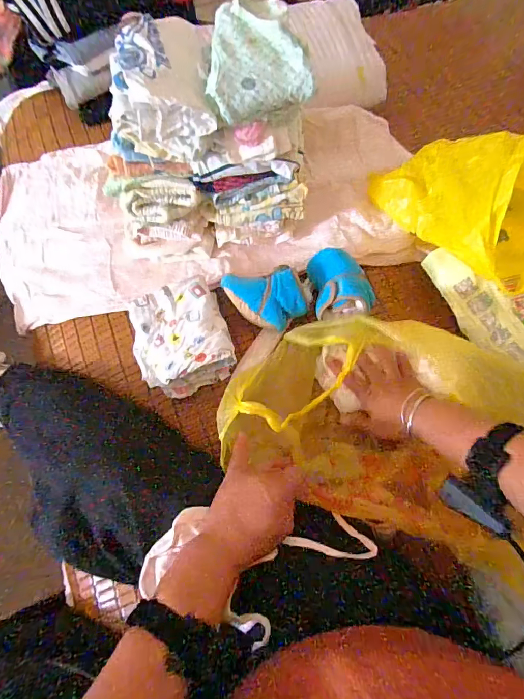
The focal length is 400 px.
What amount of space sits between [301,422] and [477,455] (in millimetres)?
212

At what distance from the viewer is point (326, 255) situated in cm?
61.1

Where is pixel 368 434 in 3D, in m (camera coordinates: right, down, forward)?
(0.137, 0.109, 0.513)

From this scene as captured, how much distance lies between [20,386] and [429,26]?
1596mm

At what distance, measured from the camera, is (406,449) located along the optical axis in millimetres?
485

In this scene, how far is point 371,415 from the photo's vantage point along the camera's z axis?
1.725 feet

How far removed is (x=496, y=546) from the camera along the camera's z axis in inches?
15.53

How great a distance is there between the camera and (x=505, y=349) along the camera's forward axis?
1.846ft

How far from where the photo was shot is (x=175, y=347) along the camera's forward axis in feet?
1.88

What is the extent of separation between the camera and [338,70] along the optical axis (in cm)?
74.4

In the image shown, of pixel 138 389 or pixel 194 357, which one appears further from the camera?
pixel 138 389

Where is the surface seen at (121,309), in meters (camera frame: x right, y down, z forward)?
(-0.234, -0.066, 0.662)

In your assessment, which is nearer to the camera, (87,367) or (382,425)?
(382,425)

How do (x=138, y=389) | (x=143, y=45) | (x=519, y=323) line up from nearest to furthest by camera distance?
1. (x=143, y=45)
2. (x=519, y=323)
3. (x=138, y=389)

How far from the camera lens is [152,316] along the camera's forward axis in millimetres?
605

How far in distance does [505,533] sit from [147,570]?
35.7 centimetres

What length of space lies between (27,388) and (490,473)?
26.45 inches

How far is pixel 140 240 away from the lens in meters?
0.67

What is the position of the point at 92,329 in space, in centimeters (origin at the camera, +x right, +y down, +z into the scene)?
(-28.9, -3.4, 68.1)

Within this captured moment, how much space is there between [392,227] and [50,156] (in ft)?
2.27

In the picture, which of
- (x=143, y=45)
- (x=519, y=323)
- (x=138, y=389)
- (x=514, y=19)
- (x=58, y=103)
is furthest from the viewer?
(x=514, y=19)

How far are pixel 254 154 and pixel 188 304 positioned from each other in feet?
0.76

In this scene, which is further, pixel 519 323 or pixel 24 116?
pixel 24 116
